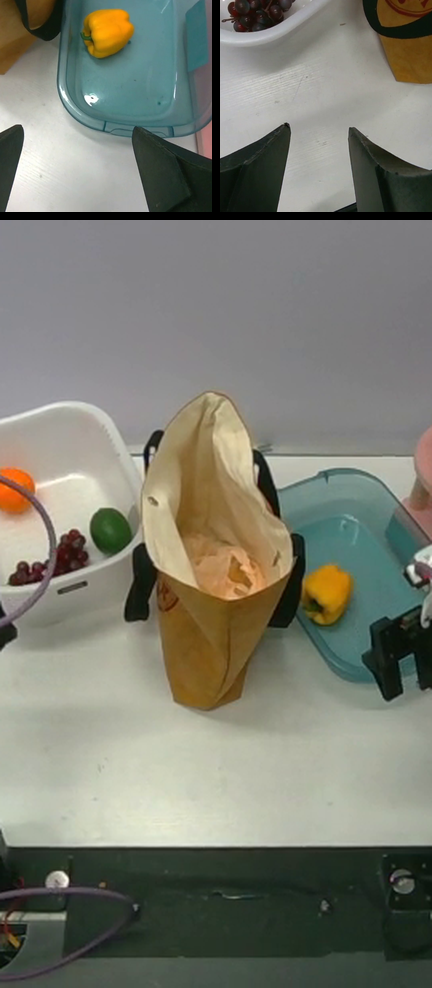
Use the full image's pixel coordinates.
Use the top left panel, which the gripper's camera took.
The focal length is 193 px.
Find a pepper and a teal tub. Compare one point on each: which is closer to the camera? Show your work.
Pepper: at (108, 32), depth ≈ 31.6 cm
Teal tub: at (142, 88), depth ≈ 37.2 cm
Depths: 31.6 < 37.2
Answer: pepper
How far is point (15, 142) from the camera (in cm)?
12.9
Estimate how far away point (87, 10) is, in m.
0.394
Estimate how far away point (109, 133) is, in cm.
28.0
